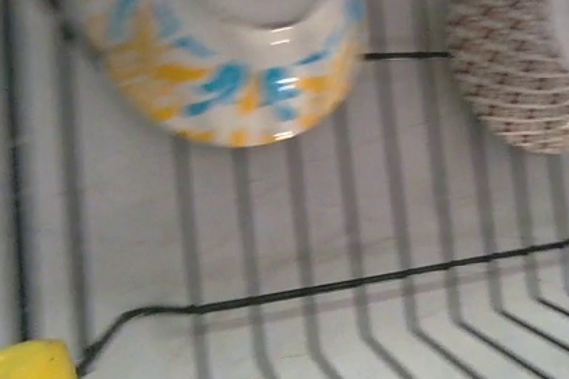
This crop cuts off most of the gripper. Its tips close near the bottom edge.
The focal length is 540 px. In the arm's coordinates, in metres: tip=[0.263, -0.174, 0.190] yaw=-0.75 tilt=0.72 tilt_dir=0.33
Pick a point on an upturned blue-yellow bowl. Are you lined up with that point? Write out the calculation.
Upturned blue-yellow bowl: at (227, 6)
Going straight down, the gripper lands at: (202, 299)
Error right in the picture ≈ -0.007 m (measured in the arm's xy plane; from this camera angle, the point appears right of the landing spot)
Error up in the picture ≈ 0.106 m
Picture right, in the arm's axes = (cos(yaw), sin(yaw)) = (cos(-0.75), sin(-0.75)) = (0.732, -0.682)
Picture up, in the arm's axes = (-sin(yaw), cos(yaw)) = (0.682, 0.732)
Move = error right · picture right + error up · picture up = -0.007 · (0.732, -0.682) + 0.106 · (0.682, 0.732) = (0.067, 0.082) m
Goal = tip + move = (0.263, -0.174) + (0.067, 0.082) = (0.330, -0.092) m
Length of the move = √(0.067² + 0.082²) = 0.106 m
Lined up (within 0.02 m)? 0.106 ≥ 0.02, so no
